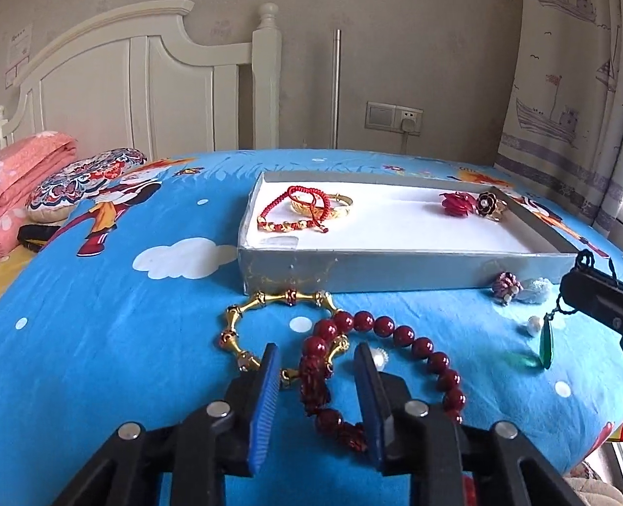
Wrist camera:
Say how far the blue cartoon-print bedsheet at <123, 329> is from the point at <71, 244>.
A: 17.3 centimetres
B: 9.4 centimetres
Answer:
A: 17.3 centimetres
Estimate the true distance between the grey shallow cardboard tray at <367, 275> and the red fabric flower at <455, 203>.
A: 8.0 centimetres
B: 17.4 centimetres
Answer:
B: 17.4 centimetres
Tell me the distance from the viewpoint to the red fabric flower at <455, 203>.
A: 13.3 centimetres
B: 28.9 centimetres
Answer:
B: 28.9 centimetres
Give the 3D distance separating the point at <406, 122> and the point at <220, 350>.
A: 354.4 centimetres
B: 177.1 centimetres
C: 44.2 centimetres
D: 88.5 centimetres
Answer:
D: 88.5 centimetres
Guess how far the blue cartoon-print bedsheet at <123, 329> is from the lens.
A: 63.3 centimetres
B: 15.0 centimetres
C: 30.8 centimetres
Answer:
B: 15.0 centimetres
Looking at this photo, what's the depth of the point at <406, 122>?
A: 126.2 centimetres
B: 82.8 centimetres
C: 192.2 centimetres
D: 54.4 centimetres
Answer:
B: 82.8 centimetres
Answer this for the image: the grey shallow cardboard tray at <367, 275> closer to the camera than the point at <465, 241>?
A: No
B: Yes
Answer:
B: Yes
